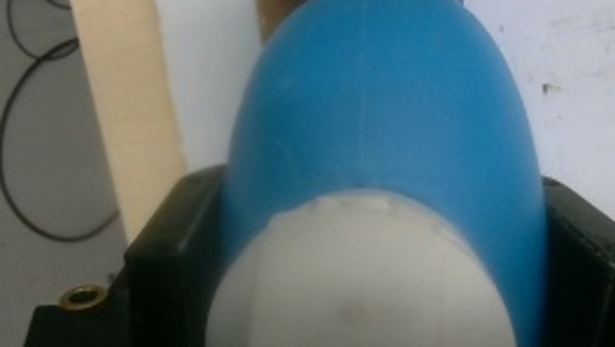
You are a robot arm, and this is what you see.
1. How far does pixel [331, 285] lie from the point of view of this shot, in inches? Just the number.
2.4
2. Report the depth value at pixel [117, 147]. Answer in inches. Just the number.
18.4
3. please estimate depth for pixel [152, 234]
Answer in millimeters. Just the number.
76
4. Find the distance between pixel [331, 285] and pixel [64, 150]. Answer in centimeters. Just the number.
121.3
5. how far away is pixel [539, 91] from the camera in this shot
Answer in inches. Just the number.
15.5
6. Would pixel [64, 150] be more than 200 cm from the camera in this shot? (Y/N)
N.
